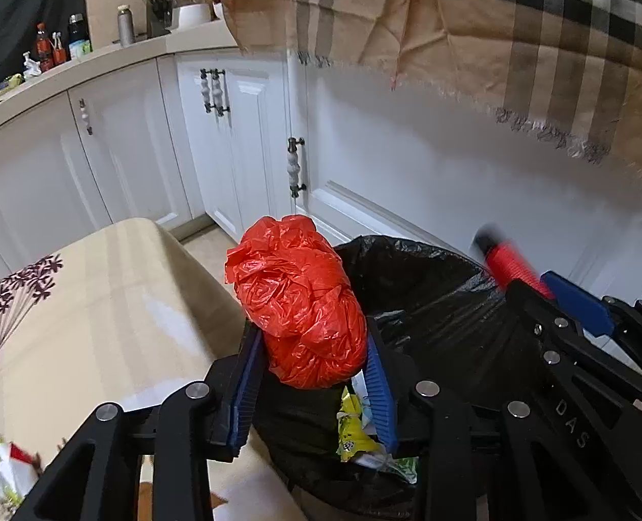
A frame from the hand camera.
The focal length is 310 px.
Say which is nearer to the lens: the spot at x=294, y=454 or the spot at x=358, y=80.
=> spot at x=294, y=454
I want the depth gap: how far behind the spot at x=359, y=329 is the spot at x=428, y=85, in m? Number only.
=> 0.130
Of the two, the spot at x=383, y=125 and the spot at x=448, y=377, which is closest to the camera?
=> spot at x=448, y=377
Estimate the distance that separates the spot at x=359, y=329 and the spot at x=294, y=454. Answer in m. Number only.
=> 0.180
